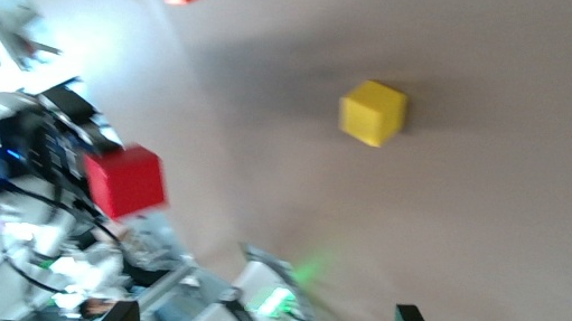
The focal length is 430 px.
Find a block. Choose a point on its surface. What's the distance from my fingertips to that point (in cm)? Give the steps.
Where the fingertips would meet: at (272, 314), depth ≈ 16.4 cm
Block: at (373, 110), depth ≈ 46.2 cm
Ahead = object depth - fingertip depth = 46.2 - 16.4 = 29.8 cm
Right of the fingertips ≈ 8.8 cm
Down from the fingertips ≈ -11.0 cm
Distance = sqrt(ahead^2 + right^2 + down^2) = sqrt(29.8^2 + 8.8^2 + (-11.0)^2) = 33.0 cm
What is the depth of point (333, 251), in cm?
78.2
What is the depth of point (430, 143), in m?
0.487
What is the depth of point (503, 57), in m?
0.377
